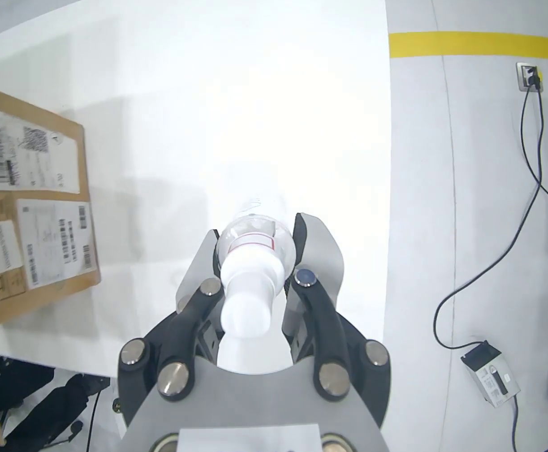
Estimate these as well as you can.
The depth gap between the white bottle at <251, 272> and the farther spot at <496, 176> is 70.3 centimeters.
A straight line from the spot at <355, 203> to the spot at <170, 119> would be 26.9 centimeters long.
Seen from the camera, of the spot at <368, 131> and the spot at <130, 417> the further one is the spot at <368, 131>.
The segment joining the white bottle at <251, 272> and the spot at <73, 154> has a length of 35.0 centimeters.
